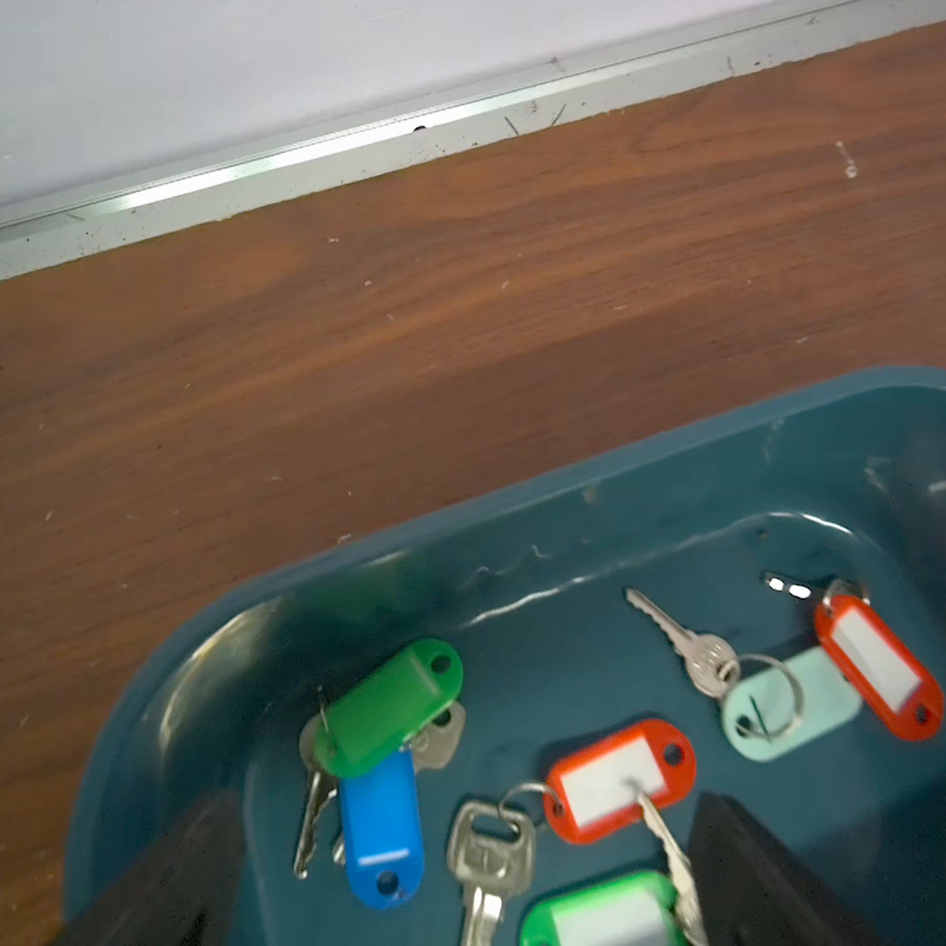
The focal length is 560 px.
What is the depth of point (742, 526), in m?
0.191
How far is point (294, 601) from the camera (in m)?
0.125
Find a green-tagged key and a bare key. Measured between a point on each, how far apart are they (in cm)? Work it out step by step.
Green-tagged key: pixel (389, 706), depth ≈ 16.4 cm
Bare key: pixel (489, 861), depth ≈ 16.0 cm
Offset across the image ≈ 4.9 cm
Depth offset = 16.4 - 16.0 = 0.4 cm
Straight-line distance = sqrt(offset across the image^2 + depth offset^2) = sqrt(4.9^2 + 0.4^2) = 4.9 cm
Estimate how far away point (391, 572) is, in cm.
13.4
